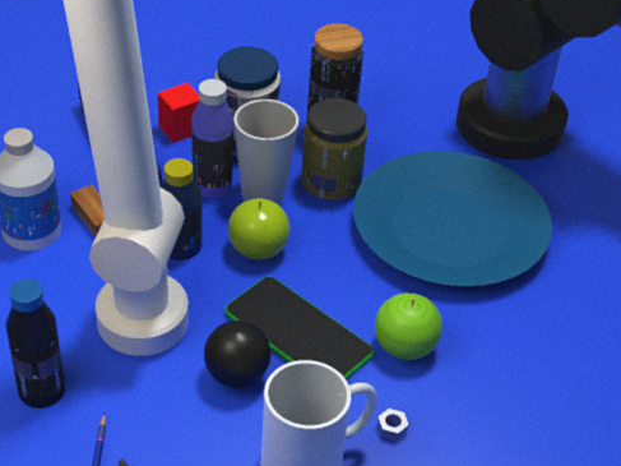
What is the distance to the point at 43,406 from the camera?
3.795 feet

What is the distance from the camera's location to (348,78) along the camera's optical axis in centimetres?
139.8

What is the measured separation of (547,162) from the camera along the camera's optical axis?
147.0 centimetres

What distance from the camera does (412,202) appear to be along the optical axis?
4.592ft

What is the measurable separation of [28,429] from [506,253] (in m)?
0.555

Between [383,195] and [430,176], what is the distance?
69mm

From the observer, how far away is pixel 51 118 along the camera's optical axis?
1.481m

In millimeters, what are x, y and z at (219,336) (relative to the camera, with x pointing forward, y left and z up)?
(1158, 88, -100)

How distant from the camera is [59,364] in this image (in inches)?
44.82

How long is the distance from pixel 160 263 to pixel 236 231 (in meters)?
0.181

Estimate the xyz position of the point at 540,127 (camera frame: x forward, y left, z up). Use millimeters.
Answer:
(1463, -274, 126)

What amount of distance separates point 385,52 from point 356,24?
73 mm

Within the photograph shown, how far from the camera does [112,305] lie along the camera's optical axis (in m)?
1.214

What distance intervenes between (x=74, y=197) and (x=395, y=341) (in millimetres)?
412

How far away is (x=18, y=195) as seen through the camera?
1256 millimetres

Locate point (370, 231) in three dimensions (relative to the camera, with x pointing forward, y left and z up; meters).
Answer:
(1.340, -0.066, 0.001)

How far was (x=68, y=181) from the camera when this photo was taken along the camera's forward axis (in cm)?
139.8
